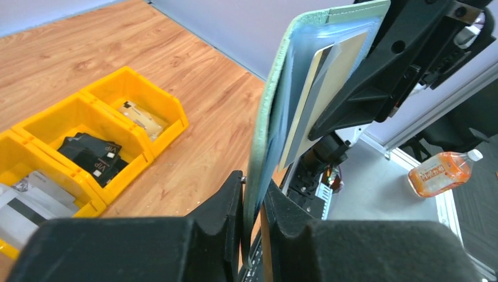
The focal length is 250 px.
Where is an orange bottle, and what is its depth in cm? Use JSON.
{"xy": [441, 173], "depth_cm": 74.3}
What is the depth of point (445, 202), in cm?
86.4
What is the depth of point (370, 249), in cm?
3.2
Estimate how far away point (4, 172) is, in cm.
40.7
